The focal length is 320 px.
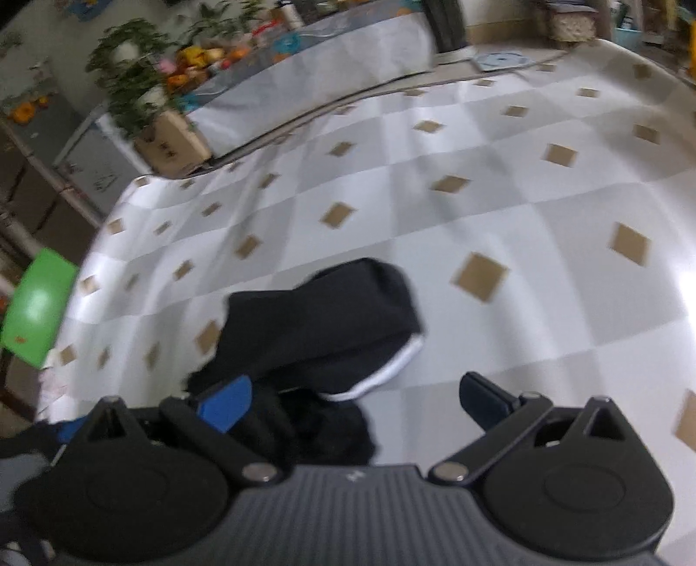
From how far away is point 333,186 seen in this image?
1.689 feet

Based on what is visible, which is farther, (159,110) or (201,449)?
(159,110)

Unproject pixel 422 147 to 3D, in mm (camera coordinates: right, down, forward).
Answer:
(114, -258, 495)

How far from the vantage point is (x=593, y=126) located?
0.351 metres

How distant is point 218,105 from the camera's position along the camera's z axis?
128.2cm

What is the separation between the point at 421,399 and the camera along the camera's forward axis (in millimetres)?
258

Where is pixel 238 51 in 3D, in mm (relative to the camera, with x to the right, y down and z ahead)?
(-574, -1224, 1167)

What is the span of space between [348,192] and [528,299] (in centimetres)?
33.0

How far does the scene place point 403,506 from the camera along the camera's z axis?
47mm

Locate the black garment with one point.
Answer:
[322,330]

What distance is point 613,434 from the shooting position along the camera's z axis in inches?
2.44

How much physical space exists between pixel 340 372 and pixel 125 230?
0.836m

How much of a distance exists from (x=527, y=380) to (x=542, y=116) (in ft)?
1.547

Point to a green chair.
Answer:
(37, 314)

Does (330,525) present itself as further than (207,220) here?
No

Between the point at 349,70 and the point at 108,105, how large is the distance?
4.180 ft

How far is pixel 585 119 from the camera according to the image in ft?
1.211

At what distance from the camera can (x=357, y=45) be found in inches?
43.59

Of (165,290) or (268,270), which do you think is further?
(165,290)
